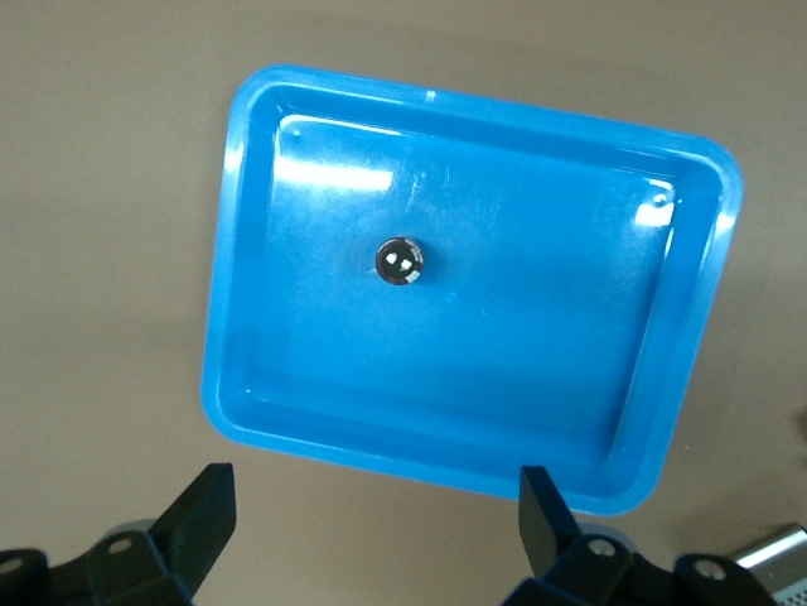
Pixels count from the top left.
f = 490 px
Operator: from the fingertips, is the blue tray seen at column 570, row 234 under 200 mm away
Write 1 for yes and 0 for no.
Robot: 0
